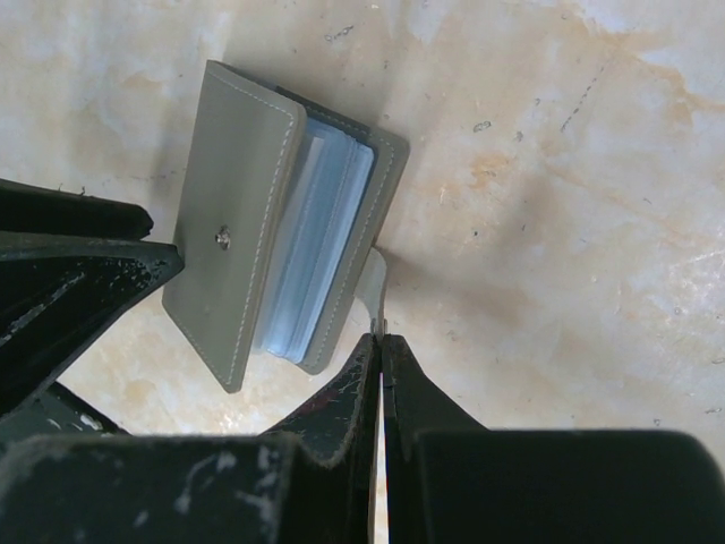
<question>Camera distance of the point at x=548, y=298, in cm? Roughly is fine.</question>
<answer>17 centimeters</answer>
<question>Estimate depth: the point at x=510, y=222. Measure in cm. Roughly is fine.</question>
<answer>17 centimeters</answer>
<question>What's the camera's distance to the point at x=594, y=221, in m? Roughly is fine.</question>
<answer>0.16 meters</answer>
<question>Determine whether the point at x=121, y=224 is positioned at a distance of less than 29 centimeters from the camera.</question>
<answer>yes</answer>
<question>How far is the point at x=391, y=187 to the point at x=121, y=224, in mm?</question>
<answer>112 millimeters</answer>
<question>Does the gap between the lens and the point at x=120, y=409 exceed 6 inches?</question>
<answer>yes</answer>
